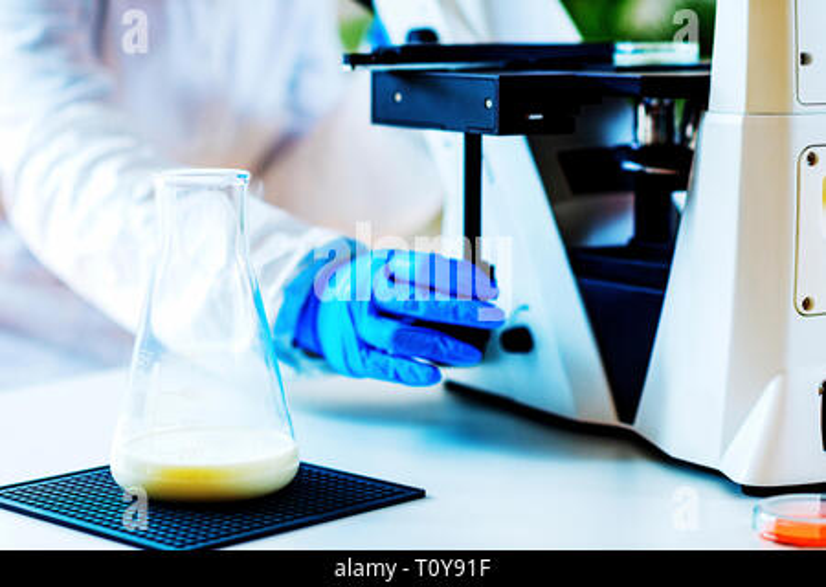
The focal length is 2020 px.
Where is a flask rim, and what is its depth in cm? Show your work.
Position in the image: (204, 177)
Opposite edges: (155, 177), (248, 177)
Span in pixels = 248 − 155 = 93 px
Physical span ≈ 4.8 cm
Distance = focal length × physical span / span in pixels = 2020 × 4.8 / 93 = 104.3 cm
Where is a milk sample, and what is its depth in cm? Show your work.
Position in the image: (206, 463)
Opposite edges: (112, 466), (298, 461)
Span in pixels = √((298 − 112)² + (466 − 461)²) = 186 px
Physical span ≈ 9.5 cm
Distance = focal length × physical span / span in pixels = 2020 × 9.5 / 186 = 103.2 cm
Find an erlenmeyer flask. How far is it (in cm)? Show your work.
Position in the image: (204, 360)
Opposite edges: (200, 169), (204, 499)
Span in pixels = √((204 − 200)² + (499 − 169)²) = 330 px
Physical span ≈ 17.3 cm
Distance = focal length × physical span / span in pixels = 2020 × 17.3 / 330 = 105.9 cm
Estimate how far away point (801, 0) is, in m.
1.07
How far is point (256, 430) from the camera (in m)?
1.06
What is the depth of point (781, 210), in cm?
108.1
